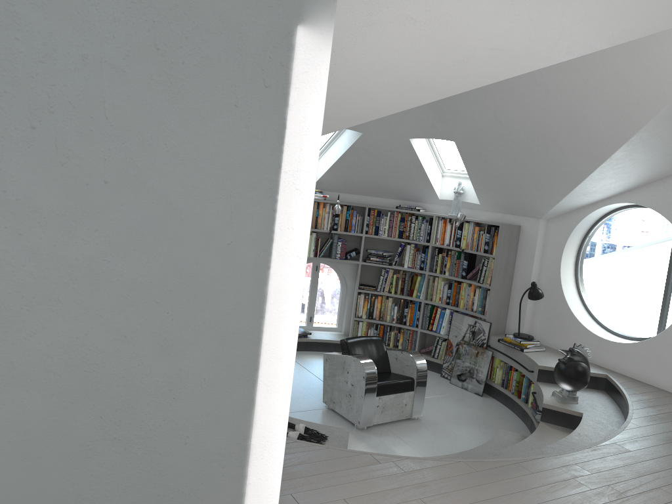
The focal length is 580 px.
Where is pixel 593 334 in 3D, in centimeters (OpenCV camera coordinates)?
(281, 109, 635)

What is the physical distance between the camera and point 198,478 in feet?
7.50

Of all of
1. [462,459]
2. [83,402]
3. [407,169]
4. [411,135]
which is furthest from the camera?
[407,169]

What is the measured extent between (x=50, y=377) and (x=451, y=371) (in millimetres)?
6038

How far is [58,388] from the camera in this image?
6.49 ft

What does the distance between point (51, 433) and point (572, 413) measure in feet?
15.2

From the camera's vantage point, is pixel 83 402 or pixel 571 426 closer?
pixel 83 402

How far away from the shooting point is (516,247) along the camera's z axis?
7144 millimetres

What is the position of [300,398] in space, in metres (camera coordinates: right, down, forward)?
(-0.37, 1.74, 6.16)

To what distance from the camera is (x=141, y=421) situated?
214 cm

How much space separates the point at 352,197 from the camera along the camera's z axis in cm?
811

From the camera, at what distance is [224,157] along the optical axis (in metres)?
2.16

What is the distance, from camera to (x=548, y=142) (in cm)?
543

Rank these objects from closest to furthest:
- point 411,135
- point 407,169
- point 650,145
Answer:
point 650,145 < point 411,135 < point 407,169

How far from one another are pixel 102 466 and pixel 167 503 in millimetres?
313

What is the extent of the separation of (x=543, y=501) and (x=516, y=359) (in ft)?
11.2

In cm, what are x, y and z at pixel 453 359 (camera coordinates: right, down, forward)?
(148, 158, 735)

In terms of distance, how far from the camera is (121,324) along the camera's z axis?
6.74 ft

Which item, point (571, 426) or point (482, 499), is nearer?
point (482, 499)

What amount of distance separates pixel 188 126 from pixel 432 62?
1721 mm

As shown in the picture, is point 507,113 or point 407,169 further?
point 407,169

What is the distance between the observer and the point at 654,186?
5864mm

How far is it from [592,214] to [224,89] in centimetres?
548
